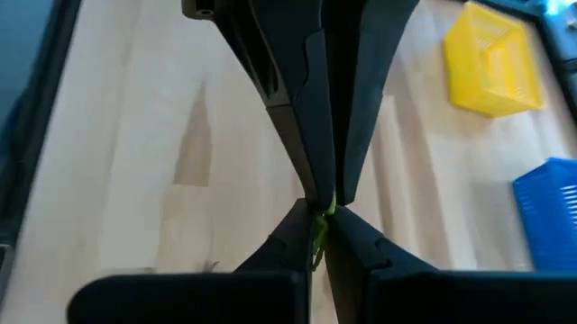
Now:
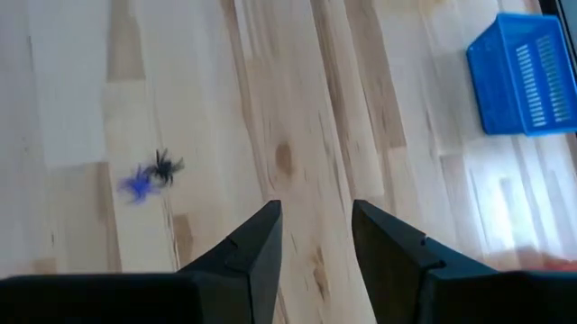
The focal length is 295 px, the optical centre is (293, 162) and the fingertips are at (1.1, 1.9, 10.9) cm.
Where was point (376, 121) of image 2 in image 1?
[424, 248]
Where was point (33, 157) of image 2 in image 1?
[88, 254]
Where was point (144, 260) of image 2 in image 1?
out of view
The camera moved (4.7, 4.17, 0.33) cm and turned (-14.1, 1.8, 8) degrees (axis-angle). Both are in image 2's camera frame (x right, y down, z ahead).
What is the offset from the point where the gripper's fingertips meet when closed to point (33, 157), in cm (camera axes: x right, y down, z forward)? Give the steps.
In image 1: (88, 254)
Lens distortion: small
With the camera's turn undone = (88, 254) rotated by (14.1, -1.8, -8) degrees = (95, 207)
Disparity in x = 95 - 33 = 62 px
Pixels from centre = 95 - 293 = -198 px
Depth = (focal length × move right - pixels from centre × move ahead) / disparity = (295 × 4.7 - (-198) × 0.33) / 62 = (1386.5 - (-65.34)) / 62 = 1451.84 / 62 = 23.4 cm
Right of the camera ≈ -20.9 cm
Down from the camera ≈ -0.4 cm
Offset = (right, down, depth) - fingertips = (-20.9, -0.4, 23.4) - (1.1, 1.9, 10.9) = (-22.0, -2.3, 12.5) cm
Would closing now pinch that exact spot? no
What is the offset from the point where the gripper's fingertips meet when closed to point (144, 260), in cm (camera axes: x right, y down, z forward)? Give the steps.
In image 1: out of view, so can't triangulate
Depth by eye ≈ 24.7 cm
Right of the camera ≈ -12.6 cm
Down from the camera ≈ 8.3 cm
Offset = (right, down, depth) - fingertips = (-12.6, 8.3, 24.7) - (1.1, 1.9, 10.9) = (-13.7, 6.4, 13.8) cm
Would closing now pinch that exact spot? no
